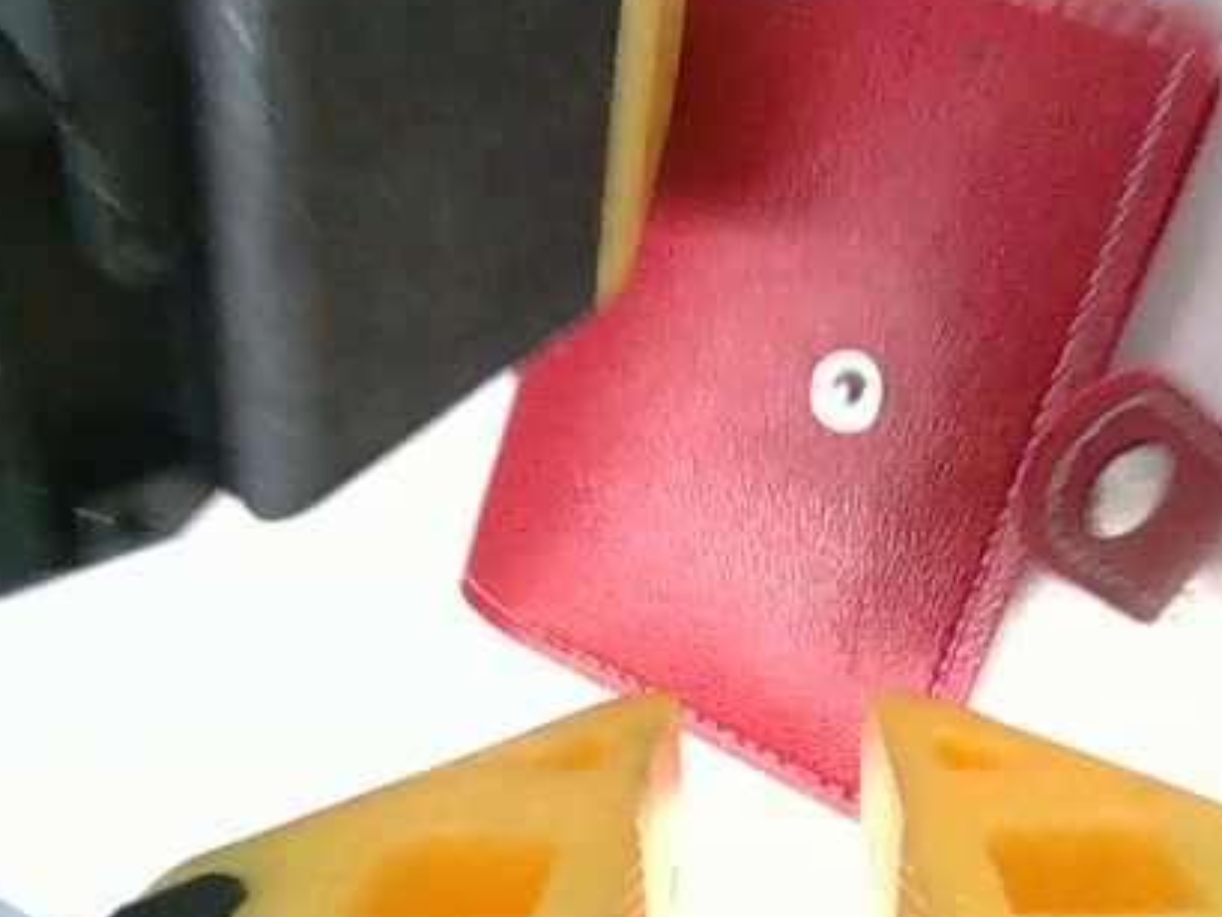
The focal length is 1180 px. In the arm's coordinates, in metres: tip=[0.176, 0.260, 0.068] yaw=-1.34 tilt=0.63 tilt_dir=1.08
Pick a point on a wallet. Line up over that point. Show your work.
Wallet: at (787, 470)
Spot straight below the gripper: (969, 594)
Error right in the image ≈ -0.023 m
Error up in the image ≈ 0.013 m
Image right, in the arm's axes = (cos(yaw), sin(yaw)) = (cos(-1.34), sin(-1.34)) = (0.229, -0.973)
Image up, in the arm's axes = (-sin(yaw), cos(yaw)) = (0.973, 0.229)
Move = error right × image right + error up × image up = -0.023 × (0.229, -0.973) + 0.013 × (0.973, 0.229) = (0.007, 0.025) m
Target = tip + move = (0.176, 0.260) + (0.007, 0.025) = (0.183, 0.285) m
Distance to move = √(0.007² + 0.025²) = 0.026 m
Already lined up (within 0.02 m)? 0.026 ≥ 0.02, so no
